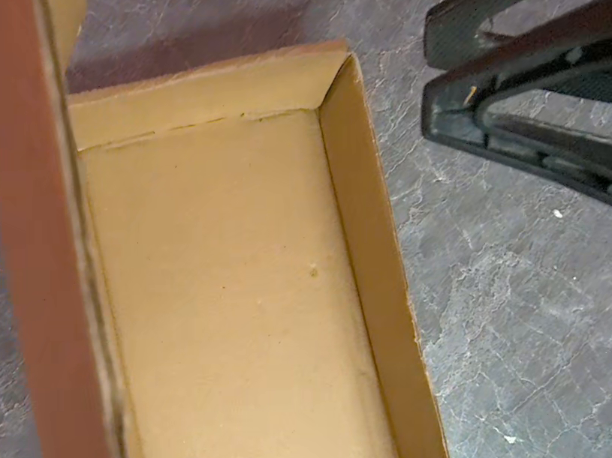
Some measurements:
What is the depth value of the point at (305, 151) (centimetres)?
Around 34.3 centimetres
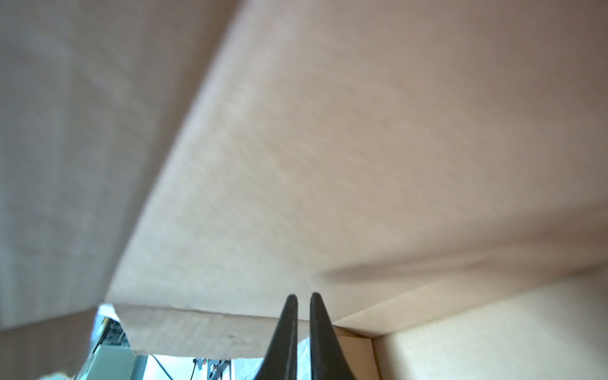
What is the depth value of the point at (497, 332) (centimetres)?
Around 14.1 centimetres
